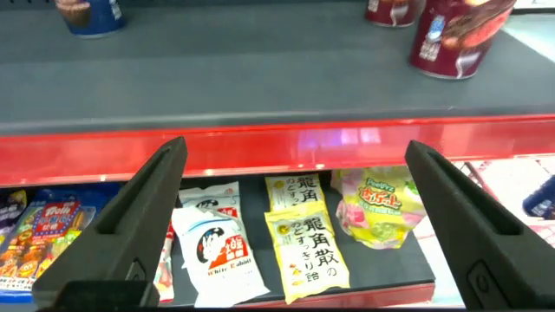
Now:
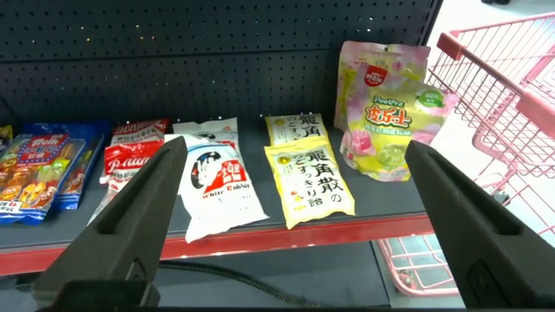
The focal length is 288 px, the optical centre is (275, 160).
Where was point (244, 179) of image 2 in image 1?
[246, 254]
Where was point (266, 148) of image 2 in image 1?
[266, 214]
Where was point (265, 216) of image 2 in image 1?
[266, 290]
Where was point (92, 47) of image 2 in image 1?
hidden
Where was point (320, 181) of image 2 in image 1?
[317, 253]
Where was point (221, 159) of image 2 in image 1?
[225, 235]
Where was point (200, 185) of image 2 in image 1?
[205, 259]
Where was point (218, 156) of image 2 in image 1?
[221, 232]
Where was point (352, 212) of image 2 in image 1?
[347, 286]
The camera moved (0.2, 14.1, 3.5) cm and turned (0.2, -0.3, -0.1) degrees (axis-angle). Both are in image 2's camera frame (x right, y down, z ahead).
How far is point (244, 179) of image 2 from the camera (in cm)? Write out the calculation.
Match in image 1: (246, 254)
Lens distortion: small
Without the rotation = (246, 254) rotated by (-0.2, 0.3, 0.1) degrees = (247, 255)
Disparity in y = 255 - 179 = 76 px
Pixels from centre = 255 - 160 = 95 px
Depth = (focal length * move down - pixels from centre * move ahead) / disparity = (288 * 14.1 - 95 * 3.5) / 76 = (4060.8 - 332.5) / 76 = 3728.3 / 76 = 49.1 cm
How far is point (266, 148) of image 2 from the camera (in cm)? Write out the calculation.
Match in image 1: (266, 214)
Lens distortion: small
Without the rotation = (266, 214) rotated by (-0.2, 0.3, 0.1) degrees = (267, 215)
Disparity in y = 215 - 148 = 67 px
Pixels from centre = 215 - 160 = 55 px
Depth = (focal length * move down - pixels from centre * move ahead) / disparity = (288 * 14.1 - 55 * 3.5) / 67 = (4060.8 - 192.5) / 67 = 3868.3 / 67 = 57.7 cm
